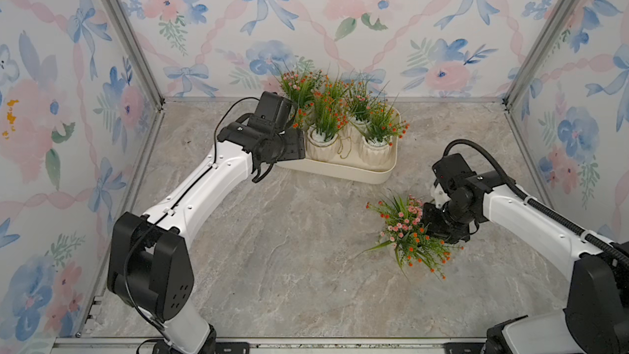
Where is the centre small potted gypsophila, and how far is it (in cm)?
(358, 100), 103.9 cm
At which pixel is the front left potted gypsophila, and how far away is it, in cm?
(382, 121), 98.3 cm
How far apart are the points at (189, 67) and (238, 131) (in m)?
0.651
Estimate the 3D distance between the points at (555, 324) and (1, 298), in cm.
89.6
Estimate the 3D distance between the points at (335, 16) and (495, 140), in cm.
61.7
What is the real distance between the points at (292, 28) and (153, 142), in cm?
54.8
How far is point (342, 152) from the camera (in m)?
1.050
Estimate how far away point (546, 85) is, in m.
1.104
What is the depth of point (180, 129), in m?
1.158
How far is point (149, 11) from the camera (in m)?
1.015
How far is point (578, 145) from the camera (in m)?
0.963
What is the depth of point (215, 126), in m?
1.170
